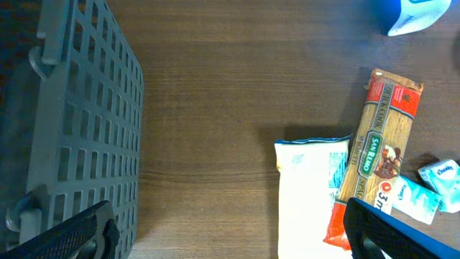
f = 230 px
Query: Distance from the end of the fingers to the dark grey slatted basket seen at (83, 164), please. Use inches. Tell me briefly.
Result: 7 inches, roughly.
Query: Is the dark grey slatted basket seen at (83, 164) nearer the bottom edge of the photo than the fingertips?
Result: No.
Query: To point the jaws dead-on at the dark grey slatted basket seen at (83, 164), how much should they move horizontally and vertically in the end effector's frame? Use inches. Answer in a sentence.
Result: The gripper should go 5 inches to the left and 2 inches down.
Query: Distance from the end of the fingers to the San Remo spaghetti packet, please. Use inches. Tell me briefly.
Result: 14 inches, roughly.
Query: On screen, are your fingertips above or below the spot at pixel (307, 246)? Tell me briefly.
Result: The fingertips appear above the spot at pixel (307, 246) in the camera image.
